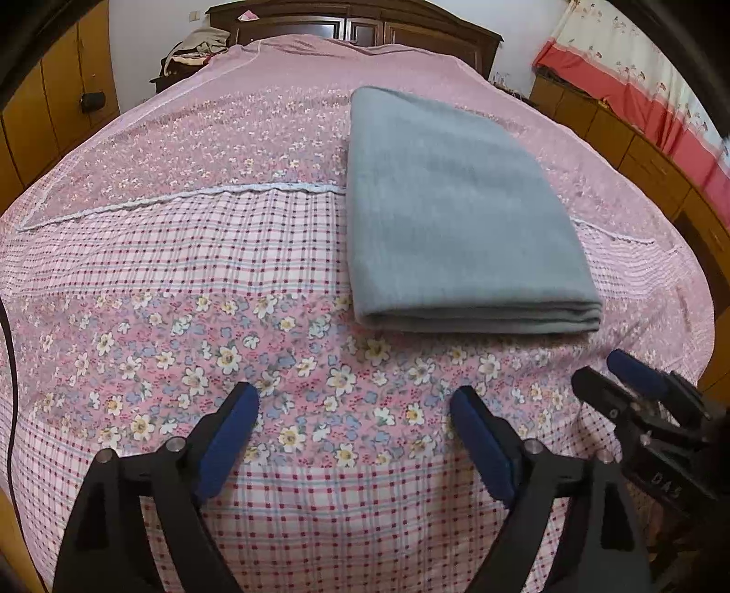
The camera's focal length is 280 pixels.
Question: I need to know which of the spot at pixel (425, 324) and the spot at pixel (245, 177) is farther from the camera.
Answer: My answer is the spot at pixel (245, 177).

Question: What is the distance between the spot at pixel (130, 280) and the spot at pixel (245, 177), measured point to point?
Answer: roughly 4.4 inches

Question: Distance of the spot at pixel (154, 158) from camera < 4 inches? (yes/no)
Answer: No.

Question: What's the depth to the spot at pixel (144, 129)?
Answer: It's 9.9 inches away.

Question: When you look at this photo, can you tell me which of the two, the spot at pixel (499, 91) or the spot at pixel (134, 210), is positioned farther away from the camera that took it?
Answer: The spot at pixel (499, 91) is the more distant one.

